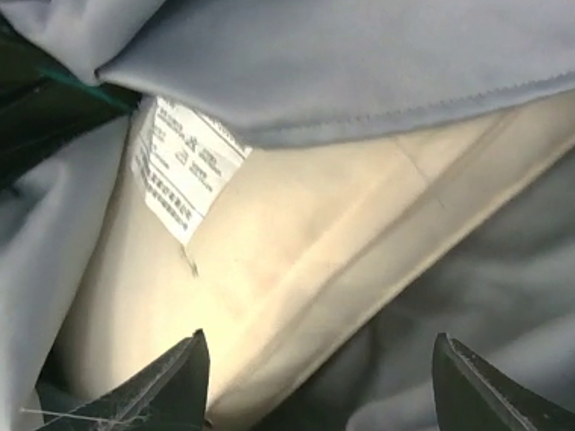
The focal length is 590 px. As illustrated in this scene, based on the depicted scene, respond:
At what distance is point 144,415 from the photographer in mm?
96

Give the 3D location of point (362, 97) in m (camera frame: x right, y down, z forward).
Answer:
(0.020, -0.031, 0.159)

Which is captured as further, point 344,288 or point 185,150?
point 185,150

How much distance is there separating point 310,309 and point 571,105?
93 millimetres

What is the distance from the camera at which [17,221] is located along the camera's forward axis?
0.208 metres

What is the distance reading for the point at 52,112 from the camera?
0.203m

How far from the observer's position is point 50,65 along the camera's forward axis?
7.58 inches

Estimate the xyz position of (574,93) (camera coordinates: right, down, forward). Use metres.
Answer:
(0.075, -0.032, 0.152)

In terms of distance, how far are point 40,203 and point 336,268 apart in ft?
0.343

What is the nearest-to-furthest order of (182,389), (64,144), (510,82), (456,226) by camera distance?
1. (182,389)
2. (510,82)
3. (456,226)
4. (64,144)

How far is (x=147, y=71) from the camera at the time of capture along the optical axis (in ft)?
0.589

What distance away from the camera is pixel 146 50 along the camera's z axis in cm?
18.1

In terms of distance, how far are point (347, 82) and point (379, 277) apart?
56 mm

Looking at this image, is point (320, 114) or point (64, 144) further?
point (64, 144)

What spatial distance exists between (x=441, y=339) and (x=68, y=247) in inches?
5.20

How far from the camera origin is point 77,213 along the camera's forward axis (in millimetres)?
207

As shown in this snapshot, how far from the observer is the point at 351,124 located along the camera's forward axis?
16.1 centimetres

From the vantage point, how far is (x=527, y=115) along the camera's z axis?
154 millimetres

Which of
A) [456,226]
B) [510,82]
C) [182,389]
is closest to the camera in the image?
[182,389]

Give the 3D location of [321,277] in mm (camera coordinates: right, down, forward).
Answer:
(10, 19, 175)

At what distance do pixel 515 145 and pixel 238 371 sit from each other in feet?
0.361

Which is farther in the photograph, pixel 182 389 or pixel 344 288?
pixel 344 288

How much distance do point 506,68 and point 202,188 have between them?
9.9cm
